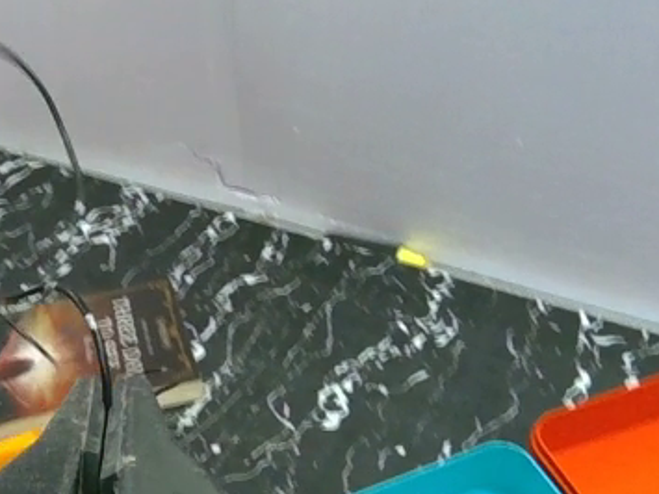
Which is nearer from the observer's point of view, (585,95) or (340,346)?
(585,95)

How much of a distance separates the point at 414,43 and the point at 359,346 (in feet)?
0.804

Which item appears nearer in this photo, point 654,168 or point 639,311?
point 654,168

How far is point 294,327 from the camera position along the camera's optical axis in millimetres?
700

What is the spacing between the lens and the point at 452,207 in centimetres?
74.5

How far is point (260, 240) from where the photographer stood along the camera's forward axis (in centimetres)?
78.7

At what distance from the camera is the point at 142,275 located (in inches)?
29.37

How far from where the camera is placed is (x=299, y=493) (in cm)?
57.7

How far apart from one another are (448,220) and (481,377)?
0.156 metres

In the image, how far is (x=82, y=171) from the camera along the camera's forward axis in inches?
34.49

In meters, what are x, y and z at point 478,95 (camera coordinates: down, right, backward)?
(-0.116, 0.110, -0.674)

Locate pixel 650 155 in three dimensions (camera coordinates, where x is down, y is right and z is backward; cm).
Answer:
(-6.5, 22.6, -65.2)

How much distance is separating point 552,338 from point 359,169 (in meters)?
0.218

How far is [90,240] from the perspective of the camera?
2.580 feet

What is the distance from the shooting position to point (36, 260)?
763 millimetres

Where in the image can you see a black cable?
[75, 160]

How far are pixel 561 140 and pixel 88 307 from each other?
41.1cm

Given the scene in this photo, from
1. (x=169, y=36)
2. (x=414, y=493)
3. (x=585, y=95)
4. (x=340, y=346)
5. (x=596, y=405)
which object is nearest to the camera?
(x=414, y=493)
